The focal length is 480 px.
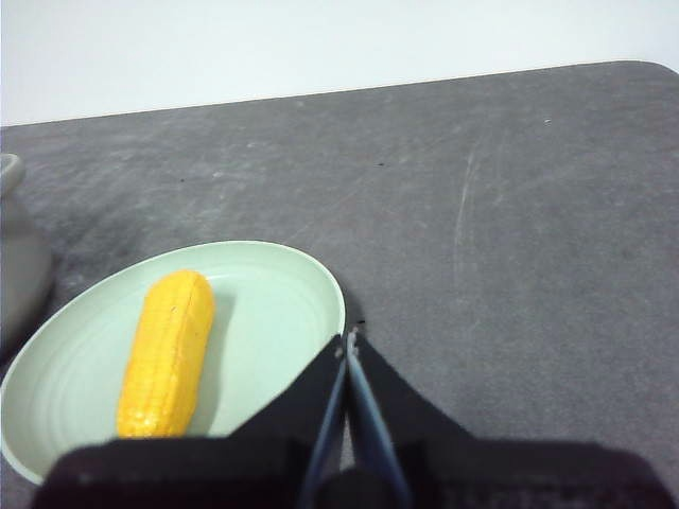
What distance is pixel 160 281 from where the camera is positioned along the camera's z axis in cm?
31.2

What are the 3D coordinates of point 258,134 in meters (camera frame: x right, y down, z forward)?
(-0.120, -0.159, 0.639)

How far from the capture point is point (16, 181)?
0.281 m

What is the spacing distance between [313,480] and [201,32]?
775 millimetres

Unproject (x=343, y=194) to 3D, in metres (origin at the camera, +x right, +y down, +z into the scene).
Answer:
(-0.005, -0.057, 0.464)

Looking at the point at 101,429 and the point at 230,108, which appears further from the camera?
the point at 230,108

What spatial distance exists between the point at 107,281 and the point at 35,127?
2.066ft

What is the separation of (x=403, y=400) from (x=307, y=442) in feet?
0.079

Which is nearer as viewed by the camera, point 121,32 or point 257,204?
point 257,204

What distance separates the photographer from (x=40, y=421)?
0.267 metres

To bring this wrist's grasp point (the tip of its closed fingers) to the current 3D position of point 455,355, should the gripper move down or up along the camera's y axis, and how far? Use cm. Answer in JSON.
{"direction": "down", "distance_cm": 3.4}

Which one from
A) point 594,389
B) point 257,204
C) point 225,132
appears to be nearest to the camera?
point 594,389

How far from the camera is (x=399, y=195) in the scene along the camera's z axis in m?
0.447

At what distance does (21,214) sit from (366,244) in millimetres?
245

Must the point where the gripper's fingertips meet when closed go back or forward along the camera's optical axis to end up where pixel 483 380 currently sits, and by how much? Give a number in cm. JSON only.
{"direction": "forward", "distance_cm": 12.9}

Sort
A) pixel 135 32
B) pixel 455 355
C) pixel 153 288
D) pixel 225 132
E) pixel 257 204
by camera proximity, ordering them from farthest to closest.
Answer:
pixel 135 32
pixel 225 132
pixel 257 204
pixel 153 288
pixel 455 355

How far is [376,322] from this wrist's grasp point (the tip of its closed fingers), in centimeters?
17.9

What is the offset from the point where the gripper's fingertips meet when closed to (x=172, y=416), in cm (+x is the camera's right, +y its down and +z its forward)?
(-8.5, 5.4, 10.0)

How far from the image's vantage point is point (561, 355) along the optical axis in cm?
26.9

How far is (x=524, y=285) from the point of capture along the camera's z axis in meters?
0.320

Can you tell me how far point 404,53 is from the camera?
2.358ft

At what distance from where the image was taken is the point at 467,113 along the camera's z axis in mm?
598

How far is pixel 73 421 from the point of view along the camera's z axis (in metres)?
0.271

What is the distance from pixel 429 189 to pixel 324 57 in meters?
0.387

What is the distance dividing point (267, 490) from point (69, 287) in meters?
0.400

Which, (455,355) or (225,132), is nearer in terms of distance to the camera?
(455,355)

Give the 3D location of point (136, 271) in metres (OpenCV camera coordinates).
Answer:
(-0.156, 0.014, 0.355)
